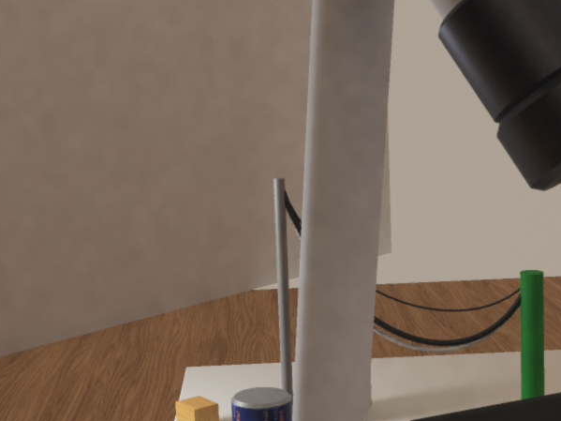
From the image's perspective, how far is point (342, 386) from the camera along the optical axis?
741 millimetres

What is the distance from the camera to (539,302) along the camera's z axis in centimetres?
132.3

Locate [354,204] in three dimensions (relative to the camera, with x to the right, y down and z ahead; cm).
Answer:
(5.0, -0.4, 71.1)

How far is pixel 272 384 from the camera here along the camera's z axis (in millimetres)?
1688

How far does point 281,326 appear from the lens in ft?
4.497

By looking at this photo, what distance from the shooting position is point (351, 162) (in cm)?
70.4

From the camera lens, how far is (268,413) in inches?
49.11

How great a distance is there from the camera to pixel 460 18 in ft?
1.857

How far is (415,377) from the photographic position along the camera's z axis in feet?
5.569

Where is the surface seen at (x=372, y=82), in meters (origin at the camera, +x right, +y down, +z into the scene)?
(0.061, -0.085, 0.696)

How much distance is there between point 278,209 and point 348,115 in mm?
656

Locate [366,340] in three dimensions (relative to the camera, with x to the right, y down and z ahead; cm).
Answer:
(6.1, 9.2, 74.3)

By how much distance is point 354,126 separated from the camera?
2.293 feet
